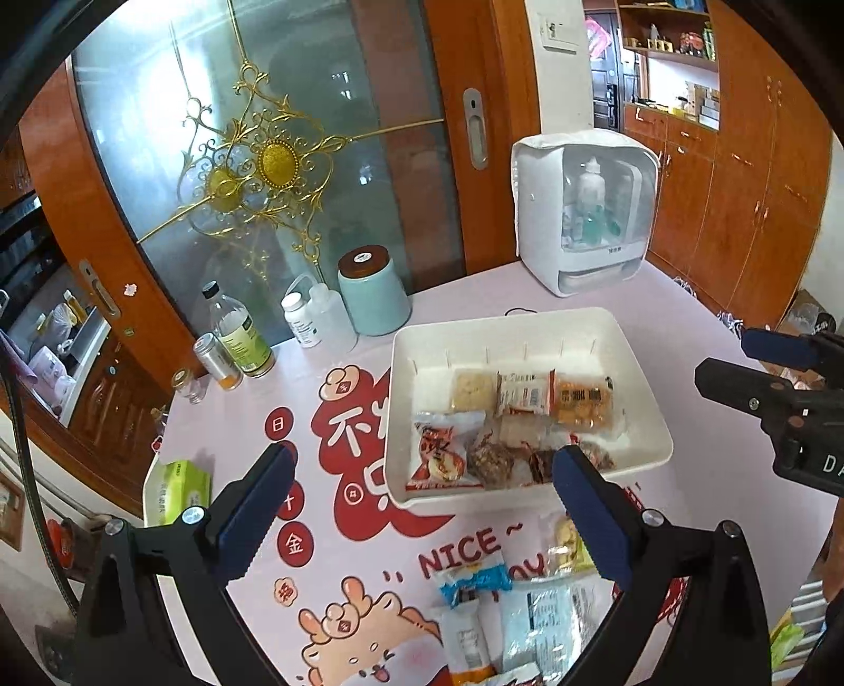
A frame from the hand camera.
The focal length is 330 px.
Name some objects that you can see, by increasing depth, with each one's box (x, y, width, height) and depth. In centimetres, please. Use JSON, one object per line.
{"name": "snack package", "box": [540, 512, 54, 64], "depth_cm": 26.9}
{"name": "snack package", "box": [433, 551, 79, 56], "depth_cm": 27.6}
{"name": "snack package", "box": [157, 460, 53, 65], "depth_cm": 34.8}
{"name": "snack package", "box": [406, 412, 79, 79], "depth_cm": 35.1}
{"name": "snack package", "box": [468, 417, 65, 73], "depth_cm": 35.1}
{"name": "snack package", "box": [553, 376, 60, 55], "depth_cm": 36.9}
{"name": "snack package", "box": [496, 370, 59, 45], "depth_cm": 40.4}
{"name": "snack package", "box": [451, 370, 47, 47], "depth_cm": 43.1}
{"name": "clear plastic bottle", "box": [202, 281, 73, 96], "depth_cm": 48.6}
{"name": "white plastic bin", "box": [385, 308, 288, 208], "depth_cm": 48.8}
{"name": "silver can", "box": [193, 333, 51, 57], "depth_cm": 49.3}
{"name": "clear plastic bottle", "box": [308, 283, 50, 72], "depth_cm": 50.2}
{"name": "small glass jar", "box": [171, 368, 36, 36], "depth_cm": 51.0}
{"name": "light blue canister", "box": [338, 245, 73, 91], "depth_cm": 52.4}

